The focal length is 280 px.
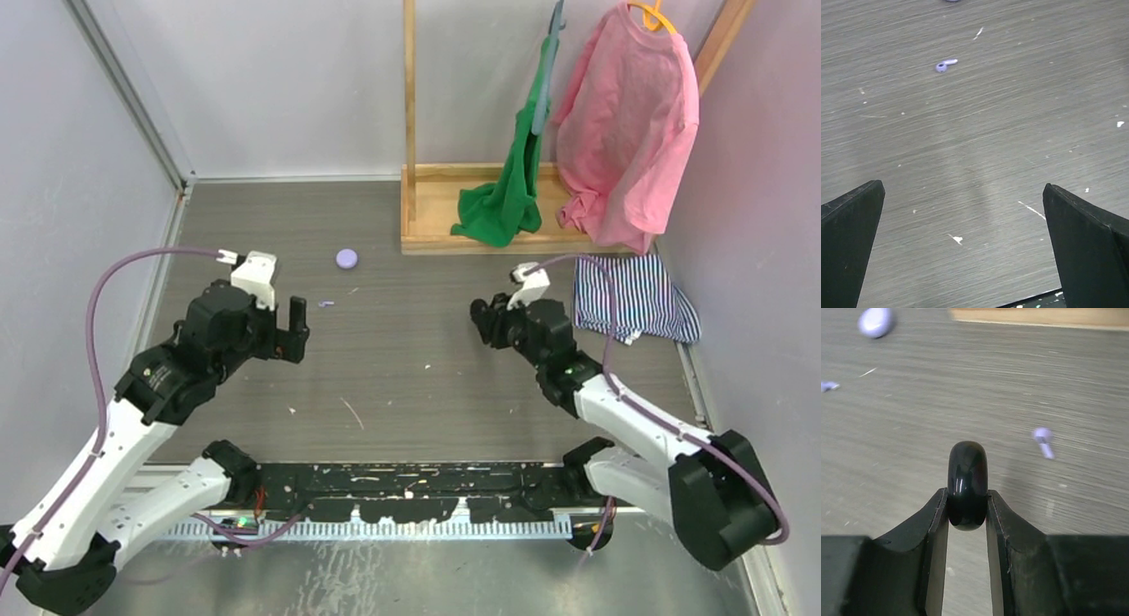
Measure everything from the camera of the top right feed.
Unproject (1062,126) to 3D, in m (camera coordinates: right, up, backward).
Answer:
(0.123, 0.039, -0.390)

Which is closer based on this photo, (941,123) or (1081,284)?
(1081,284)

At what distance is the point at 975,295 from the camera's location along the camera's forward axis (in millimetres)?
359

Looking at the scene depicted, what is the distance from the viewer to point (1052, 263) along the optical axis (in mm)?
368

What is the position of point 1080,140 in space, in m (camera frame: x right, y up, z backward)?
(0.148, 0.019, -0.389)

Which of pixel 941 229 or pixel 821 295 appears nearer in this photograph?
pixel 821 295

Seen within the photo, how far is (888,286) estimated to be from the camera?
0.354 meters

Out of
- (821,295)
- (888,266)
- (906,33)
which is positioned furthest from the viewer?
(906,33)

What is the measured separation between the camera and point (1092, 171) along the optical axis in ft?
1.263

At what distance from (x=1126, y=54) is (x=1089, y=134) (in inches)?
5.24

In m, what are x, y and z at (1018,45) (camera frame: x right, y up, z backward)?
(0.063, 0.157, -0.400)

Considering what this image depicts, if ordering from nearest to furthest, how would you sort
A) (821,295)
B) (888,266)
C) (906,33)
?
1. (821,295)
2. (888,266)
3. (906,33)

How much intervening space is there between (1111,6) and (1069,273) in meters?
0.436

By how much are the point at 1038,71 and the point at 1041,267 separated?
27.2cm

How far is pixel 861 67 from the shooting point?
384 mm

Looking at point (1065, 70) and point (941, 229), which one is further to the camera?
point (1065, 70)

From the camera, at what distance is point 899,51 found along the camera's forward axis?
0.390 metres

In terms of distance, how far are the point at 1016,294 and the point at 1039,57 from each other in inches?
12.98

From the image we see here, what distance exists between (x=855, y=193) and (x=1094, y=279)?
9.9 cm

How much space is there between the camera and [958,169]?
37.6cm

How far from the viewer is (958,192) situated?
14.66 inches

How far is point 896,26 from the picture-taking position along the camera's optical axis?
0.393 metres

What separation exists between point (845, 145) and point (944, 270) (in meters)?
0.216
